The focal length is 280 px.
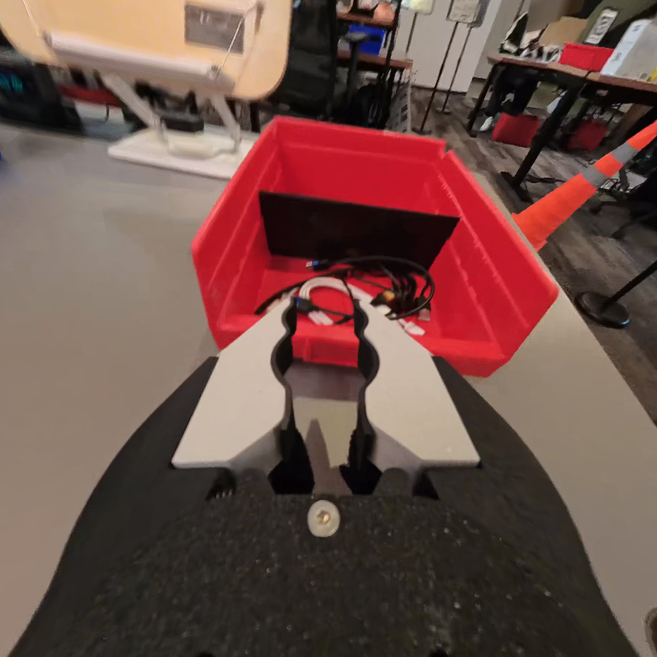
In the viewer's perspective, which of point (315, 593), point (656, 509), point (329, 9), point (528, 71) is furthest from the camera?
point (528, 71)

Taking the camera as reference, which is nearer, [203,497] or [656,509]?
[203,497]

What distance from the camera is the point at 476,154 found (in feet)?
9.774

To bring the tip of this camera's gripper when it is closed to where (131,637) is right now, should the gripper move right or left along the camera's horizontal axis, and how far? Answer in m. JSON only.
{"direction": "left", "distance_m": 0.026}

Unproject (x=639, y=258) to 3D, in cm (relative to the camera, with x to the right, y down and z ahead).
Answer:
(208.8, -47.0, 185.1)

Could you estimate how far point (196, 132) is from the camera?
535 millimetres

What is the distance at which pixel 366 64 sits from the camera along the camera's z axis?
1.829 m

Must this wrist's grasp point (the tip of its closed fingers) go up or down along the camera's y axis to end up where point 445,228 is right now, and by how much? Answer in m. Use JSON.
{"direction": "up", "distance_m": 0.084}

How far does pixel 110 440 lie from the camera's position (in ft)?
0.571

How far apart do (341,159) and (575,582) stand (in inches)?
15.80

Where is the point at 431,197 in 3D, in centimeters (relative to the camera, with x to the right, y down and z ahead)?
(12.8, -16.3, 34.3)

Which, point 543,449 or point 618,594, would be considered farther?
point 543,449

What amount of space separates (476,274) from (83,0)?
532 mm

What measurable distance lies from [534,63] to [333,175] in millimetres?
3906

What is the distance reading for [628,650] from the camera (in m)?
0.039

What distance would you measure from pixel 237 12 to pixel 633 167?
4.965m

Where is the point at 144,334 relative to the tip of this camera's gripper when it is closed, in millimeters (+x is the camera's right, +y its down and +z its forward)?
(-152, 20, 77)

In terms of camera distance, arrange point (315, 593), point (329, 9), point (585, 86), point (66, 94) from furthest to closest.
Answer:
point (585, 86), point (329, 9), point (66, 94), point (315, 593)

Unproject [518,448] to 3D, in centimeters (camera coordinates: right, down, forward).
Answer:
(4.5, 2.8, 6.5)

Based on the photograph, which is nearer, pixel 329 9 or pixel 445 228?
pixel 445 228

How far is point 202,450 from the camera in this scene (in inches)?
2.57

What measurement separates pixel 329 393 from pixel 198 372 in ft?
0.455

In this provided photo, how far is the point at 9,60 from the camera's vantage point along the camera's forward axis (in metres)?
0.423

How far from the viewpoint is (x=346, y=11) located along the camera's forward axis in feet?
6.095

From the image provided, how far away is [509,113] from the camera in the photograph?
3322mm

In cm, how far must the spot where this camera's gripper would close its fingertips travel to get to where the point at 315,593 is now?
12.4

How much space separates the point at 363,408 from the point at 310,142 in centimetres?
37.0
